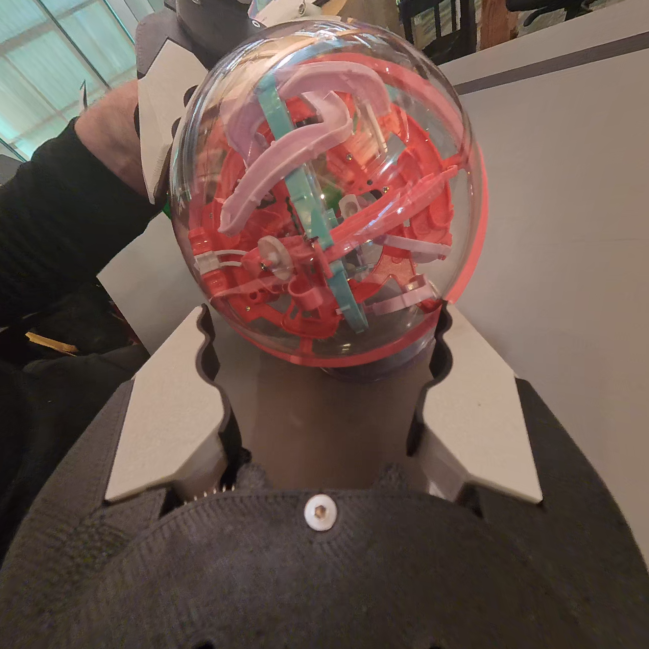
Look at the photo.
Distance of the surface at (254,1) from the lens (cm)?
44.6 cm
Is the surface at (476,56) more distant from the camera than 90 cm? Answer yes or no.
no
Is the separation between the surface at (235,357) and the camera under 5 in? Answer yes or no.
no
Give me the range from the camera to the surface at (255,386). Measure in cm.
22.9 cm
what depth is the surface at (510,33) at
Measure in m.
1.918 m
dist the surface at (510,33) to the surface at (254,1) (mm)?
2552 mm
